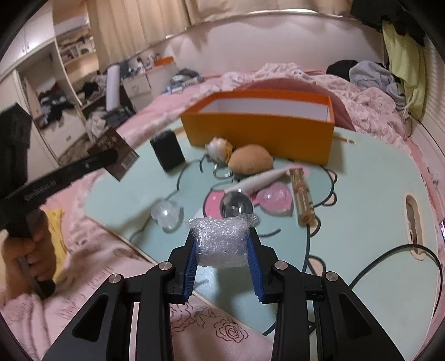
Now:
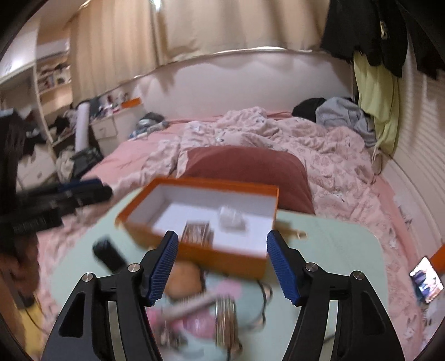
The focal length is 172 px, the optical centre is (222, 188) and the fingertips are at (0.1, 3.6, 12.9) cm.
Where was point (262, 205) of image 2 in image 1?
[316, 110]
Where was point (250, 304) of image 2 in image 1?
[320, 183]
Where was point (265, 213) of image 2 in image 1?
[319, 115]
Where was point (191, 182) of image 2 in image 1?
[247, 92]
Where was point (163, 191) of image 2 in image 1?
[220, 104]
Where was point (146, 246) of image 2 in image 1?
[209, 141]
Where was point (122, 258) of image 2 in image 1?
[181, 153]
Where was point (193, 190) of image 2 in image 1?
[249, 100]
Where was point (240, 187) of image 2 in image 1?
[296, 94]
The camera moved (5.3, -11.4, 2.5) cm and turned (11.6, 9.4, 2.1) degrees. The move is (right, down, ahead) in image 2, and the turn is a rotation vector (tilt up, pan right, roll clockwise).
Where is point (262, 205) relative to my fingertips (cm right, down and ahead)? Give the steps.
Match in image 1: (316, 110)
Lens distortion: too large to triangulate
Depth: about 27.6 cm
Right of the camera: about 6.7 cm
Down from the camera: about 2.7 cm
Offset = (right, down, depth) - fingertips = (6.7, 2.7, 27.6) - (0.1, 3.6, 12.9) = (6.6, -0.9, 14.7) cm
Between the fingers? no
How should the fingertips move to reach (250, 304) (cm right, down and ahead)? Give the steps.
Match in image 1: (320, 183)
Lens distortion: too large to triangulate
Depth: about 17.4 cm
Right of the camera: about 3.5 cm
Down from the camera: about 14.3 cm
Offset = (right, down, depth) - fingertips = (3.5, 14.3, 17.4) - (0.1, 3.6, 12.9) = (3.4, 10.7, 4.5) cm
Between the fingers? no
